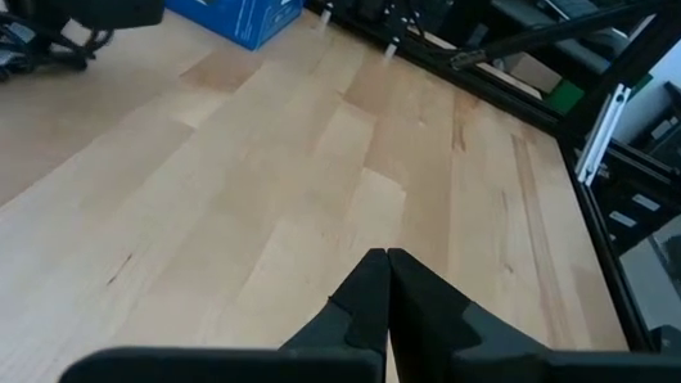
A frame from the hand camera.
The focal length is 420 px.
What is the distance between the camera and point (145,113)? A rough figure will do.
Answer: 0.33 m
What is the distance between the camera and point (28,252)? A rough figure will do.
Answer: 0.22 m
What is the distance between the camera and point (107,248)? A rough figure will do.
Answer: 0.24 m
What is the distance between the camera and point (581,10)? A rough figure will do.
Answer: 1.07 m
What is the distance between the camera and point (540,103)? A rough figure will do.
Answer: 0.68 m
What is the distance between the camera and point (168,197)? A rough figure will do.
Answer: 0.28 m
